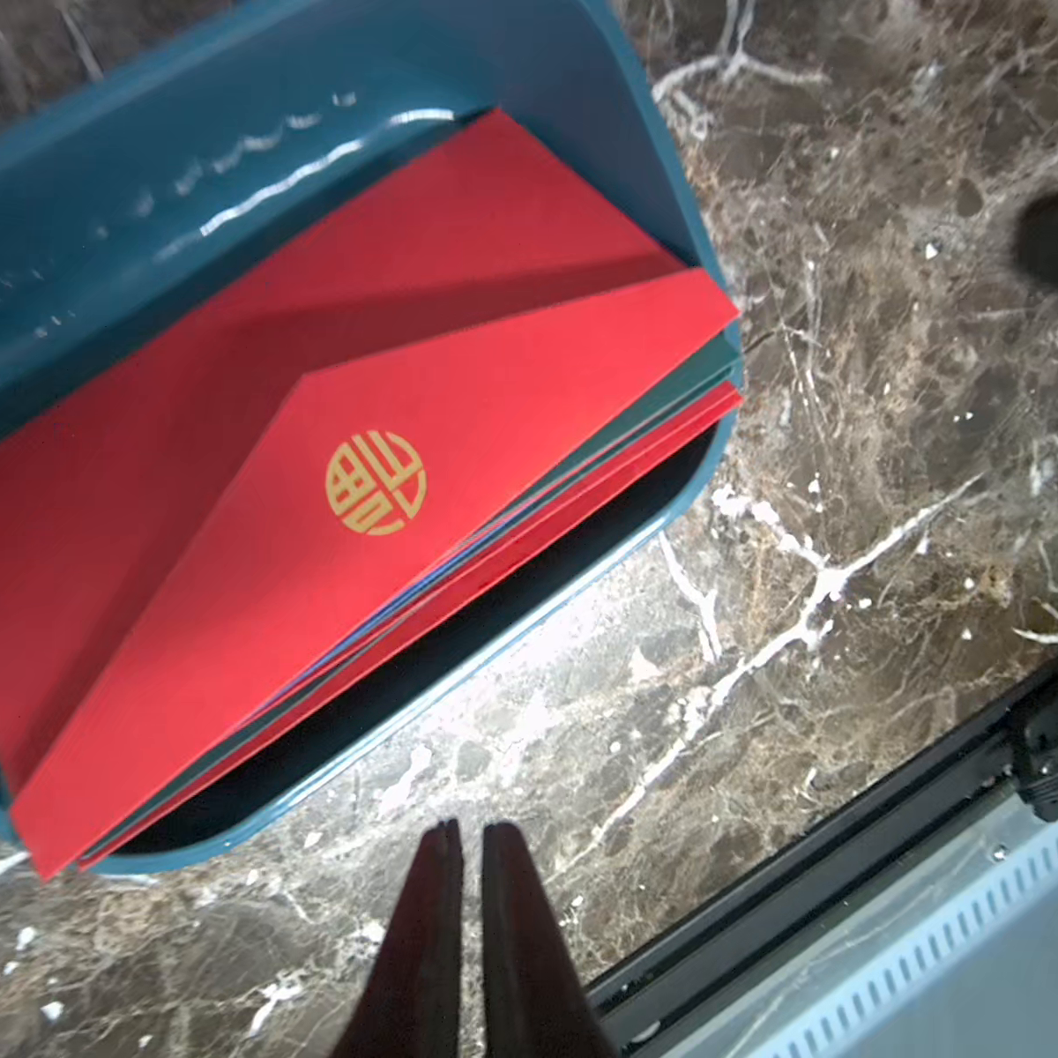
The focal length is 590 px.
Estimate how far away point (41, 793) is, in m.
0.141
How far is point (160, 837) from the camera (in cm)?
15.7
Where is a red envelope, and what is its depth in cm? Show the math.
Location: (621, 472)
Edge pixels: (81, 864), (735, 389)
Size in pixels = sqrt((735 - 81)**2 + (864 - 389)**2) = 808 px
Real size ~ 21.4 cm
Depth = focal length * real size / size in pixels = 590 * 21.4 / 808 = 15.6 cm
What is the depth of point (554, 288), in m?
0.173
